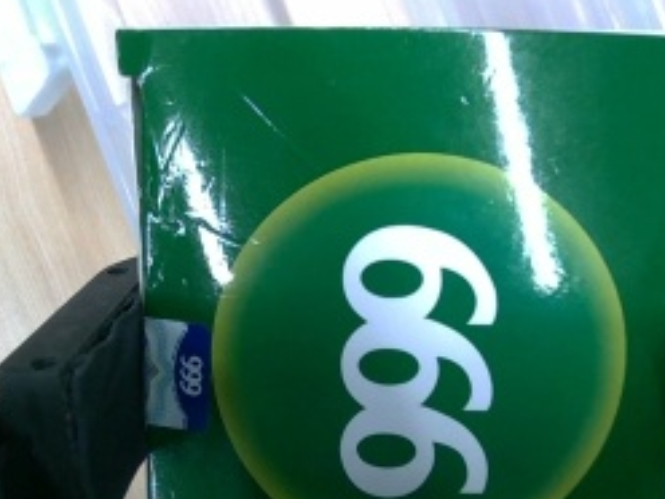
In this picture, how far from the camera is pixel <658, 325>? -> 7.6 cm.
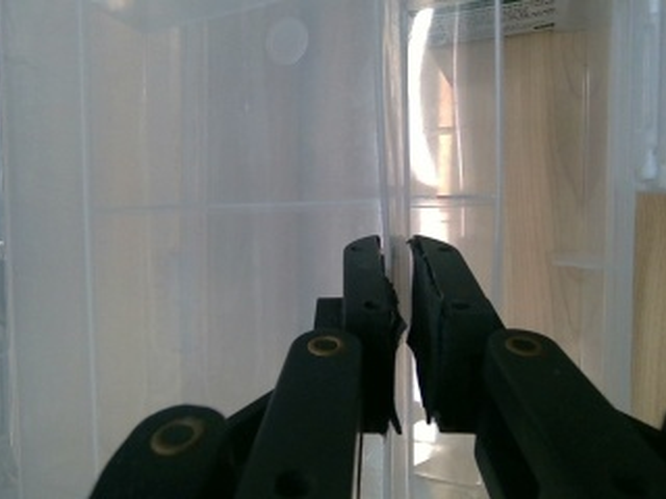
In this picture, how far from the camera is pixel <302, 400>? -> 6.1 cm.
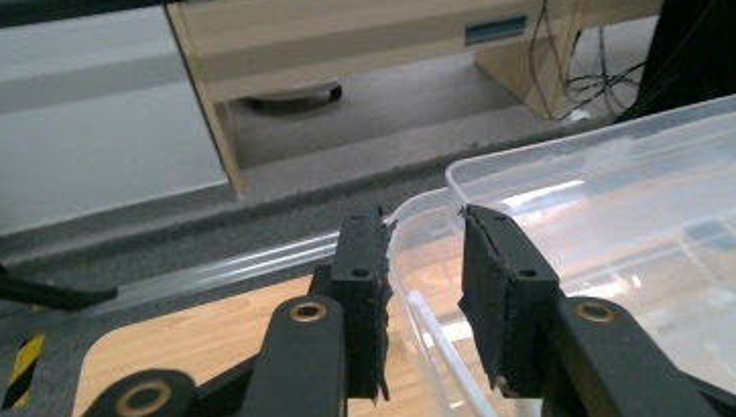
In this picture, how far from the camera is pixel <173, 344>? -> 25.8 cm.
